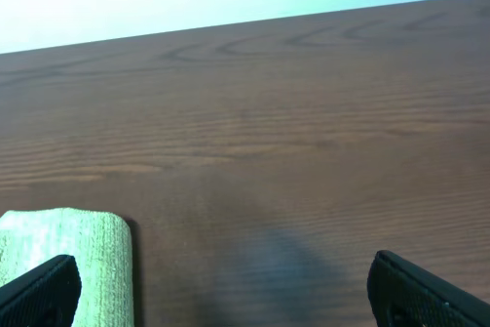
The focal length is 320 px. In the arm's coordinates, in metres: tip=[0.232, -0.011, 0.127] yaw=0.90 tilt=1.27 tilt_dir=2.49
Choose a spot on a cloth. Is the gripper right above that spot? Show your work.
Cloth: pixel (30, 236)
Spot straight below the gripper: below the image
Error right in the image: about -0.146 m
Error up in the image: about 0.082 m
Image right, in the arm's axes = (cos(yaw), sin(yaw)) = (cos(0.90), sin(0.90)) = (0.622, 0.783)
Image up, in the arm's axes = (-sin(yaw), cos(yaw)) = (-0.783, 0.622)
Move = error right * image right + error up * image up = -0.146 * (0.622, 0.783) + 0.082 * (-0.783, 0.622) = (-0.155, -0.063) m
Goal = tip + move = (0.232, -0.011) + (-0.155, -0.063) = (0.077, -0.074) m
Length of the move = sqrt((-0.155)^2 + (-0.063)^2) = 0.167 m
Lined up (within 0.02 m)? 0.167 >= 0.02, so no
